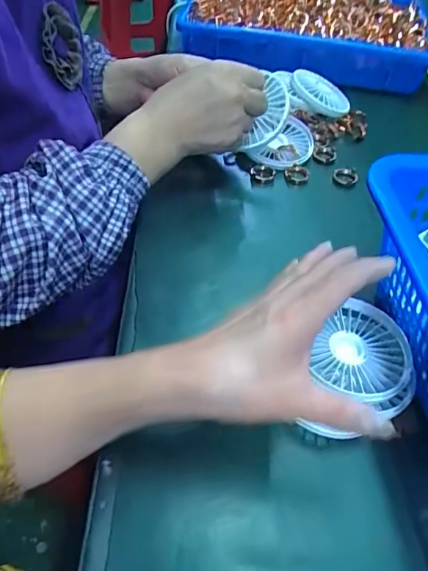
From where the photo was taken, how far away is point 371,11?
0.717 meters

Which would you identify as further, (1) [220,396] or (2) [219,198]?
(2) [219,198]

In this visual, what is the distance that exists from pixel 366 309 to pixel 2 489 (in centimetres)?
28.6

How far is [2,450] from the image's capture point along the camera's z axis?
0.879 feet

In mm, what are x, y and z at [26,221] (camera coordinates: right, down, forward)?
(-143, -48, 350)

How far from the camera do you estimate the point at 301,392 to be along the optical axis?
0.254 metres

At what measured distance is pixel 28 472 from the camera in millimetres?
281

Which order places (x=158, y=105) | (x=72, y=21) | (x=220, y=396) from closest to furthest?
(x=220, y=396) < (x=158, y=105) < (x=72, y=21)

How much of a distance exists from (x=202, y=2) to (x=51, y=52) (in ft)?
1.181

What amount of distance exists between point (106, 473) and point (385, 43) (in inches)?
27.13

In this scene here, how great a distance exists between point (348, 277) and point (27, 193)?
0.253 m

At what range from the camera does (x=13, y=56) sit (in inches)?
13.95

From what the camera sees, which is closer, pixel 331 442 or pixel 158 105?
pixel 331 442

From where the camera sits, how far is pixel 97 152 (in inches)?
15.86

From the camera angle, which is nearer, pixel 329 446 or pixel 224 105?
pixel 329 446

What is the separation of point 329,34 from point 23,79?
1.564 feet

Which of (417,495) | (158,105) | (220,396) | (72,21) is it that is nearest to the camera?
(220,396)

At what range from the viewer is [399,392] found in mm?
322

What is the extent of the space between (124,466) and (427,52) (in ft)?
2.210

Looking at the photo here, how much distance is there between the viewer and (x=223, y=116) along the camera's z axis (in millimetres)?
441

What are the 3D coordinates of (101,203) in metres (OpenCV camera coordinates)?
(-0.094, -0.068, 0.385)

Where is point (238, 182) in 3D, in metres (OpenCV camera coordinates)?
(0.027, -0.114, 0.516)

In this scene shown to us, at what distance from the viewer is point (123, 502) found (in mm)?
292
